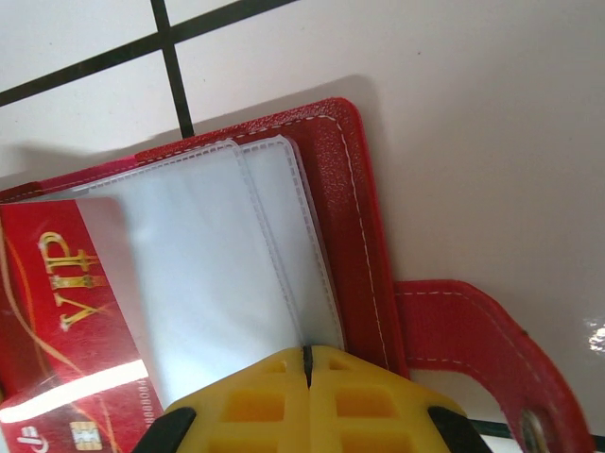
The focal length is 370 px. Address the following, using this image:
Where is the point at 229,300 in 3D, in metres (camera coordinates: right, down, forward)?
(-0.018, 0.018, 0.094)

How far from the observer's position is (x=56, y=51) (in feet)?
0.337

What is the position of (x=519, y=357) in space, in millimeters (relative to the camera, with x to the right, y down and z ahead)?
(37, 22, 63)

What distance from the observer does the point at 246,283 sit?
9.1 centimetres

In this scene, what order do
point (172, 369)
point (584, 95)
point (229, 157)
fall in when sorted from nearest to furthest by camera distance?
point (584, 95) < point (229, 157) < point (172, 369)

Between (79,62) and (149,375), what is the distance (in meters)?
0.089

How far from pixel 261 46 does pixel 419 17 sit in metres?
0.033

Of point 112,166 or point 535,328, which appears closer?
point 535,328

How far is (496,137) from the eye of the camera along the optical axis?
2.70 inches

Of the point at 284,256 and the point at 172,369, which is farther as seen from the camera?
the point at 172,369

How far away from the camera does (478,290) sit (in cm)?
7.6

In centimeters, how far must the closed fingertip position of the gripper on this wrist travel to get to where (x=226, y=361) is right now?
2.3

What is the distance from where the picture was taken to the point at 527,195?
6.9cm

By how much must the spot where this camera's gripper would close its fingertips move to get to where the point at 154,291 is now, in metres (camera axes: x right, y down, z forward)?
(-0.042, -0.018, 0.007)

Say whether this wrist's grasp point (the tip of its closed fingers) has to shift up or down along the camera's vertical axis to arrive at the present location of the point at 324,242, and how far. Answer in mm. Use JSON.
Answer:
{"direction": "up", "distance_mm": 32}

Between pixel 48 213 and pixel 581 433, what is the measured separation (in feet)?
0.396

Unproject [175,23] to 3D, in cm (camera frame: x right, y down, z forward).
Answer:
(-3.0, -4.9, 8.7)

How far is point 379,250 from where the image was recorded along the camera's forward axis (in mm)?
79

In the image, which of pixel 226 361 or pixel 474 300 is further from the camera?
pixel 226 361

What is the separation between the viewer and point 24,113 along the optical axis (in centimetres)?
11.5

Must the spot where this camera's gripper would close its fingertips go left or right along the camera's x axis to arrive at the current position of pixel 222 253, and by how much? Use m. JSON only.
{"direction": "left", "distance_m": 0.021}

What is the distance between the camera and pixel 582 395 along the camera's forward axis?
75 millimetres

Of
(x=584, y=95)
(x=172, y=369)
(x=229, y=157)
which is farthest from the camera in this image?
(x=172, y=369)

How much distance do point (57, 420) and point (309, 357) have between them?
90 mm

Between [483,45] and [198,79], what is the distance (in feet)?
0.202

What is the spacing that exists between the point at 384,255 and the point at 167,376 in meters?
0.072

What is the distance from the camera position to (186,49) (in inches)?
3.45
